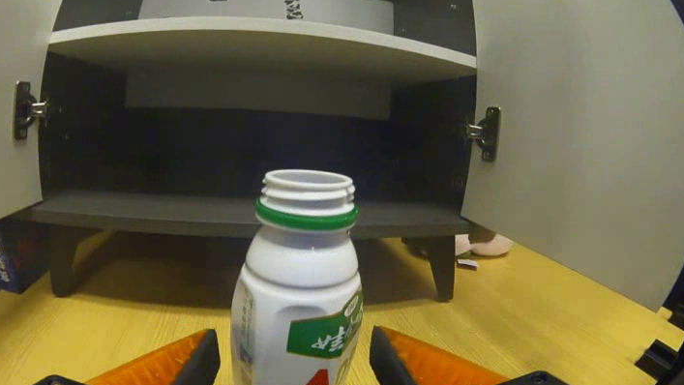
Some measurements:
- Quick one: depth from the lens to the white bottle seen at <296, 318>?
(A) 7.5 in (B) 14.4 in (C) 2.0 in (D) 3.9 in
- D
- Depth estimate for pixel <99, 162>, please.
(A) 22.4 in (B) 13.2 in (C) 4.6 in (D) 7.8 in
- B
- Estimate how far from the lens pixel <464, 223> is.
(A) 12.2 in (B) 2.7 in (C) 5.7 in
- A
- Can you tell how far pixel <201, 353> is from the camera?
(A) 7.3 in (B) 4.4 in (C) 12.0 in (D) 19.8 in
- B
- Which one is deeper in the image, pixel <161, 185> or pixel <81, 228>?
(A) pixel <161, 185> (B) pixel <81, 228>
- A
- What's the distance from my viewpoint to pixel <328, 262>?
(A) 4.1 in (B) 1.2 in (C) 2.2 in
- A
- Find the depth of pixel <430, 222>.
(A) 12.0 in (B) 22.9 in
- A
